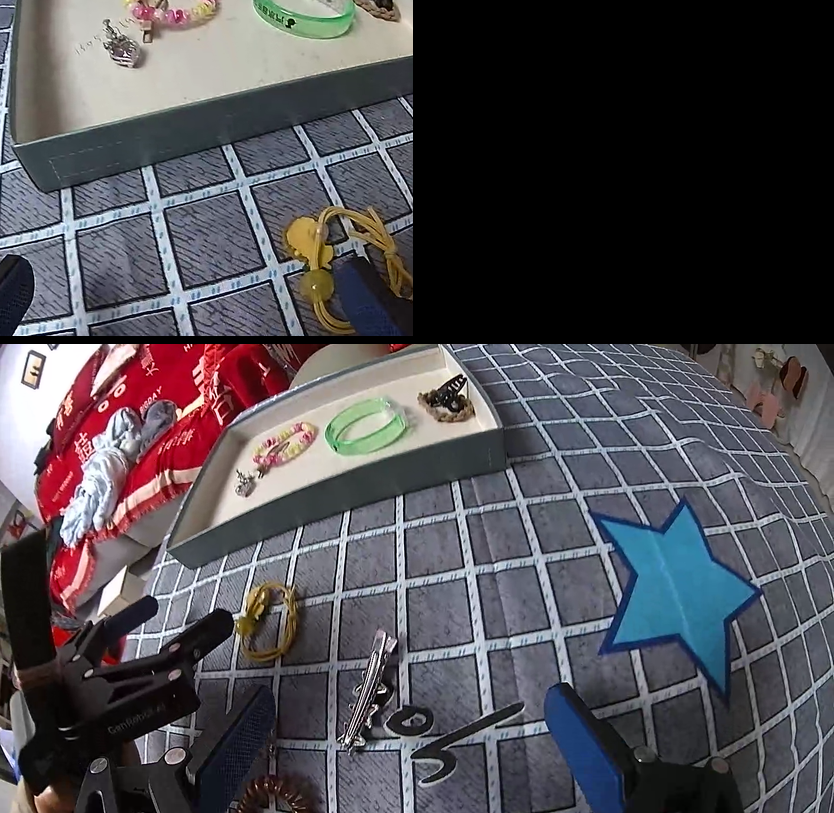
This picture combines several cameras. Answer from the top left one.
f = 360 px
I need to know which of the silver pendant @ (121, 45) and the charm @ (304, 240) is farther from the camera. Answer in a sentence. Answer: Given the silver pendant @ (121, 45) and the charm @ (304, 240), the farther one from the lens is the silver pendant.
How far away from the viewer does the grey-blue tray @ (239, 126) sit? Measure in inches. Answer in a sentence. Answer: Relative to the camera, the grey-blue tray @ (239, 126) sits at a depth of 6.6 inches.
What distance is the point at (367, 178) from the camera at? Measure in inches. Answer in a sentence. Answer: The distance from the camera to the point at (367, 178) is 6.6 inches.
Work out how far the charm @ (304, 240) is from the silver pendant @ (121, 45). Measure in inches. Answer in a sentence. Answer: The 3D distance between the charm @ (304, 240) and the silver pendant @ (121, 45) comes to 5.9 inches.
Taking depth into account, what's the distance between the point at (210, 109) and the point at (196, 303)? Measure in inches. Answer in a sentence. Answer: Going straight from the point at (210, 109) to the point at (196, 303) covers 3.1 inches.
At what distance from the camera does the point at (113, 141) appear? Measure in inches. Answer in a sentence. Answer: The point at (113, 141) appears at a camera distance of 5.7 inches.
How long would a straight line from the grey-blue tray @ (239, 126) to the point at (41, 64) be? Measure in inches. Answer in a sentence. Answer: Measured point to point, the grey-blue tray @ (239, 126) and the point at (41, 64) are 5.1 inches apart.
